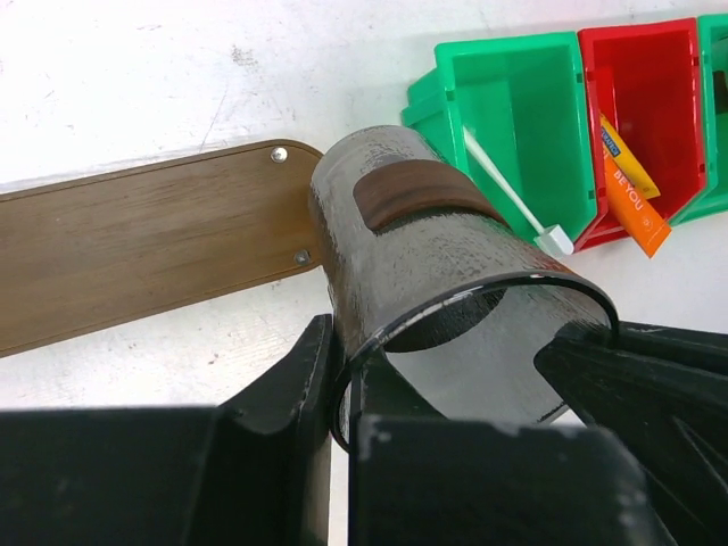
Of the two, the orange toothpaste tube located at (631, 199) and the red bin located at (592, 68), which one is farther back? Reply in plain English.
The orange toothpaste tube is farther.
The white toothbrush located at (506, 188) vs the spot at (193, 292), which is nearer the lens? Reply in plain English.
The spot at (193, 292), it seems.
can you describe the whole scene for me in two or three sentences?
a black gripper has hold of a grey see-through cup above a scuffed white surface. a long brown strip with screws in its end lies on the left. at the top right there's a row of green and red plastic bins, with a white stick-like item in one and orange and yellow packages in another.
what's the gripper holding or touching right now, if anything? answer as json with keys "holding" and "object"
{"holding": true, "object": "grey see-through cup"}
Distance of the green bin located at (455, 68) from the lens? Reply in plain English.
33.0 cm, roughly.
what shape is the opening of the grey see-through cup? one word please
round
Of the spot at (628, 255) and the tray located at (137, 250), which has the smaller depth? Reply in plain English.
The tray located at (137, 250), it seems.
